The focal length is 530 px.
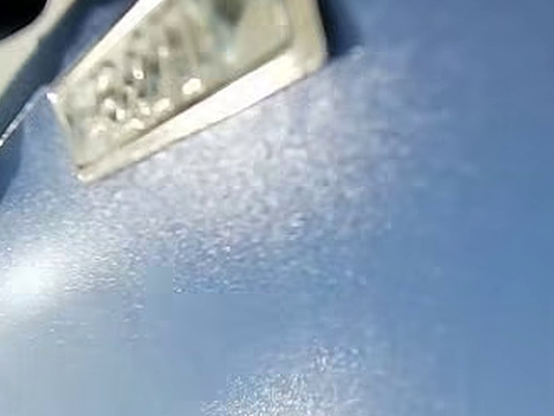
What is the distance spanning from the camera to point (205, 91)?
3.46 inches

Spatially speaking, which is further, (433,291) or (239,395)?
(239,395)

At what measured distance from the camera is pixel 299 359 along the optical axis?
8.1 cm

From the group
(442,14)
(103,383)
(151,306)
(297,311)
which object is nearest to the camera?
(442,14)

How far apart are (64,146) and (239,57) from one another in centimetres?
4.6

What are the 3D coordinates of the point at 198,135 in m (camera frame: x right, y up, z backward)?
(-0.013, 0.012, -0.086)

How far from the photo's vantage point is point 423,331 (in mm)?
67

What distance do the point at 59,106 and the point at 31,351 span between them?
86mm

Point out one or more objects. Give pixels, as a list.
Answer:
- blue cover [497, 178]

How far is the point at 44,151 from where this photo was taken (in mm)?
117

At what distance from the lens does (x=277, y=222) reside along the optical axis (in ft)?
0.253

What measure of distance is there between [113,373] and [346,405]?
0.068 m

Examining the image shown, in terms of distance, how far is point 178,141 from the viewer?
8.9 cm

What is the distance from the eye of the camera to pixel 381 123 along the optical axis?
63mm

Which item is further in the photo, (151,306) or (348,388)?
(151,306)

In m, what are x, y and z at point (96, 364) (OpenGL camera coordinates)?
(-0.045, -0.039, -0.128)

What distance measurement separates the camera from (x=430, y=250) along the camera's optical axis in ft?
0.208

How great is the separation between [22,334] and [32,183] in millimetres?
59
